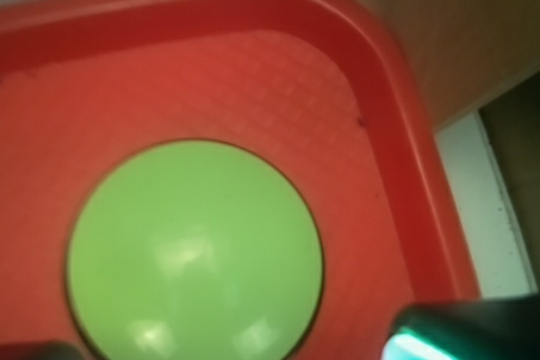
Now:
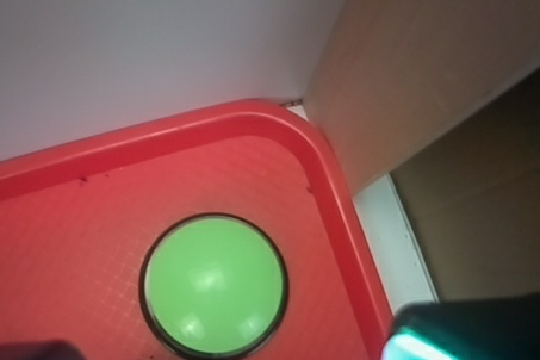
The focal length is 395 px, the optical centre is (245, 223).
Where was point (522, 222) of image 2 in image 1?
out of view
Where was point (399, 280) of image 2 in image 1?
[486, 276]
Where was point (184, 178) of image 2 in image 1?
[158, 87]
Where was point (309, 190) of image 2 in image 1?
[360, 122]
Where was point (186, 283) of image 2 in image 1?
[141, 257]
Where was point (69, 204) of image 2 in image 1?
out of view
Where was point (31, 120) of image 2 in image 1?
out of view
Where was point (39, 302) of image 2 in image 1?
out of view
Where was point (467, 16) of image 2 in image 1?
out of view
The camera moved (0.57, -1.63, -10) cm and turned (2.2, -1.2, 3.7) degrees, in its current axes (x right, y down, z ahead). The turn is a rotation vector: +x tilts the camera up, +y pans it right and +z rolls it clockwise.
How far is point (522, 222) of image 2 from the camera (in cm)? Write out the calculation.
In image 1: out of view, so can't triangulate
Depth by eye: about 18.0 cm
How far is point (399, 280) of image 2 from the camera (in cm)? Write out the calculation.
In image 1: (486, 276)
Lens distortion: too large to triangulate
Depth by eye: about 26.1 cm
